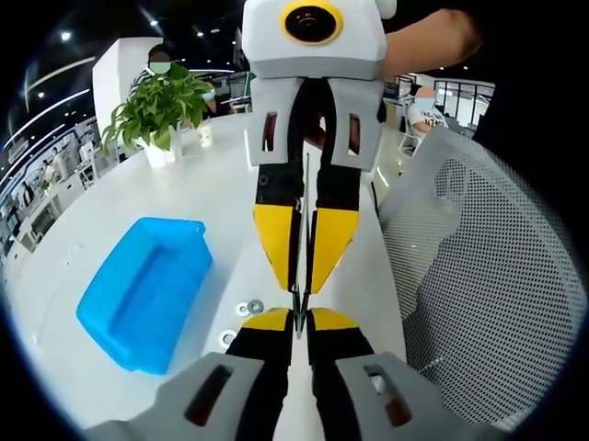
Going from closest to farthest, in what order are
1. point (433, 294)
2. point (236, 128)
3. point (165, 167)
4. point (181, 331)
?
point (181, 331) → point (433, 294) → point (165, 167) → point (236, 128)

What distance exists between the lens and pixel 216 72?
3.66m

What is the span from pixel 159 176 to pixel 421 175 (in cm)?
61.3

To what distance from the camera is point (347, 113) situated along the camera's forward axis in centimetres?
8.8

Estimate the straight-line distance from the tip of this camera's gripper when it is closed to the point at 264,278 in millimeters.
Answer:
91

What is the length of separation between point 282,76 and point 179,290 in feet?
0.62

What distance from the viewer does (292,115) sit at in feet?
0.31

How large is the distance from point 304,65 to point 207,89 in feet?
1.96

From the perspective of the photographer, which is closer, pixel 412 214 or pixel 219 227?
pixel 412 214

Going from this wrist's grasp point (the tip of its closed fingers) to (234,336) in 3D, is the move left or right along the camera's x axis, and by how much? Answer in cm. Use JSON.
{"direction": "left", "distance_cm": 6.1}

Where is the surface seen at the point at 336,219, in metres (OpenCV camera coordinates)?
(0.020, -0.001, 0.098)

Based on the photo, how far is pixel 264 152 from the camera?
0.10 m

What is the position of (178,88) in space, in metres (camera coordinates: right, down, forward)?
(-0.347, -0.386, 0.383)

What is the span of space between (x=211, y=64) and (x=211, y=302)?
5601 millimetres

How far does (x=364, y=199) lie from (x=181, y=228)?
275 millimetres

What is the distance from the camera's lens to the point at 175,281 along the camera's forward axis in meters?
0.14

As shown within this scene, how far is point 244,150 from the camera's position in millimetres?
550

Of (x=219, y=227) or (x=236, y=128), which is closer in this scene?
(x=219, y=227)

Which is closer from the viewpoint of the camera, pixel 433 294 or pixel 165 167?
pixel 433 294

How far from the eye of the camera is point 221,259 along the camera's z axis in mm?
218

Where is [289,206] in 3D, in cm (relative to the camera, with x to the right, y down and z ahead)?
(-0.4, -0.8, 10.0)

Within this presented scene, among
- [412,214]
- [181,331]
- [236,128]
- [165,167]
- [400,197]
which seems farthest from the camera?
[236,128]

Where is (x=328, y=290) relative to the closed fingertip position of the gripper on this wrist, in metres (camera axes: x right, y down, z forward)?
(0.026, 0.011, 0.069)

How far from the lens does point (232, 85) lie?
3.94m

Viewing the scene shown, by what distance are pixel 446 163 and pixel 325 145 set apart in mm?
188

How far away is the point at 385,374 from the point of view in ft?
0.14

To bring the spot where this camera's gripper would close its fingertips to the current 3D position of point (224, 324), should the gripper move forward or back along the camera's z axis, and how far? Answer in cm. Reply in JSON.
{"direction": "forward", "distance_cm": 3.8}
